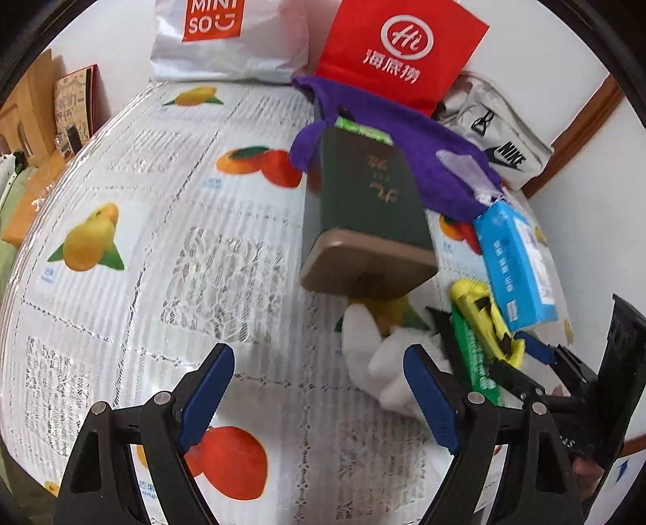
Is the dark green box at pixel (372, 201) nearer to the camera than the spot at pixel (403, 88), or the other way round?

dark green box at pixel (372, 201)

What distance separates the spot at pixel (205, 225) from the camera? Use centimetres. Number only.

17.0

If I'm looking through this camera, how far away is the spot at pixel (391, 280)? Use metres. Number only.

0.160

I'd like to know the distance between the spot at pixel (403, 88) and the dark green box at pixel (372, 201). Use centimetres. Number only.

34.8

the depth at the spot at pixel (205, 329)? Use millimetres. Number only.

141

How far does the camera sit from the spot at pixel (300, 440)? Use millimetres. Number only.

130

